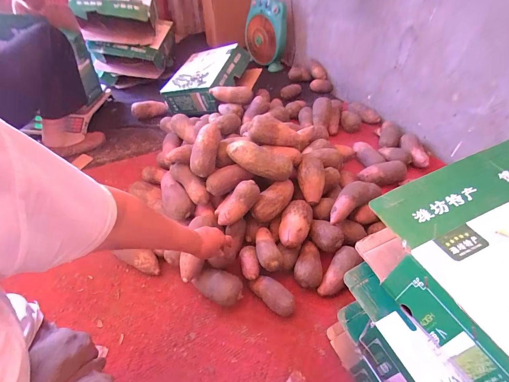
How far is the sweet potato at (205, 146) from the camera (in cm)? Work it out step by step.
Edges: (213, 121), (201, 177)
Actual size ~ 16.4 cm
Size in pixels = sqrt((213 - 201)**2 + (177 - 121)**2) = 57 px
Focal length ~ 280 px
Depth = focal length * actual size / size in pixels = 280 * 16.4 / 57 = 80.6 cm
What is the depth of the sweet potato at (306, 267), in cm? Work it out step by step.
Edges: (308, 240), (308, 288)
Actual size ~ 13.3 cm
Size in pixels = 288 - 240 = 48 px
Depth = focal length * actual size / size in pixels = 280 * 13.3 / 48 = 77.6 cm
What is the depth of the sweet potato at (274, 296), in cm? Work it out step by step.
Edges: (257, 278), (292, 312)
Actual size ~ 12.8 cm
Size in pixels = sqrt((292 - 257)**2 + (312 - 278)**2) = 49 px
Depth = focal length * actual size / size in pixels = 280 * 12.8 / 49 = 73.1 cm
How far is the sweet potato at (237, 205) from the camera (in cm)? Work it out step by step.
Edges: (256, 183), (218, 224)
Actual size ~ 15.2 cm
Size in pixels = sqrt((256 - 218)**2 + (224 - 183)**2) = 56 px
Depth = focal length * actual size / size in pixels = 280 * 15.2 / 56 = 76.0 cm
